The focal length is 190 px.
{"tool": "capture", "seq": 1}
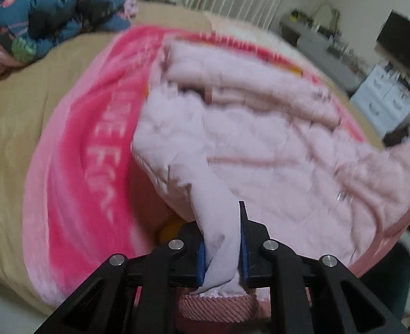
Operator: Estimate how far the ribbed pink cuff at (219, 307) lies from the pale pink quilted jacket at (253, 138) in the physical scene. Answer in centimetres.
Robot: About 26.3 centimetres
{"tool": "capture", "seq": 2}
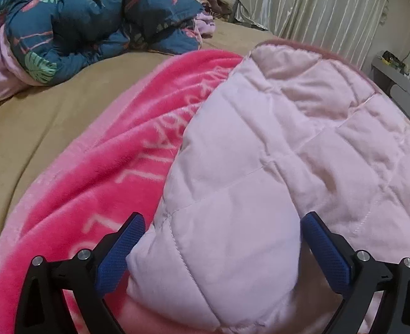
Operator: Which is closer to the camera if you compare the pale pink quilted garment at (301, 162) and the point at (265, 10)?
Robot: The pale pink quilted garment at (301, 162)
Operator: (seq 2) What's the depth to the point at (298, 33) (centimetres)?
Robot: About 178.8 centimetres
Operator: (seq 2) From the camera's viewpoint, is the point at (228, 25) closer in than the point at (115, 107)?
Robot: No
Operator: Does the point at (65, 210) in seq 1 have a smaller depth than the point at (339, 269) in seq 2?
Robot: No
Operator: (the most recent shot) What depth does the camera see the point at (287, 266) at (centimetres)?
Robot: About 8.8 centimetres
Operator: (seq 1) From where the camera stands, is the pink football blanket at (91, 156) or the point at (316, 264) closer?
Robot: The point at (316, 264)
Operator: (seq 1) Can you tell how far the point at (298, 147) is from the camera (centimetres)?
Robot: About 32.1 centimetres
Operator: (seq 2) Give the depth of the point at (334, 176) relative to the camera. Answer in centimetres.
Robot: About 10.6 centimetres
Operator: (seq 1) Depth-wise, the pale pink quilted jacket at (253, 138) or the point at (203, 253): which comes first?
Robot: The point at (203, 253)
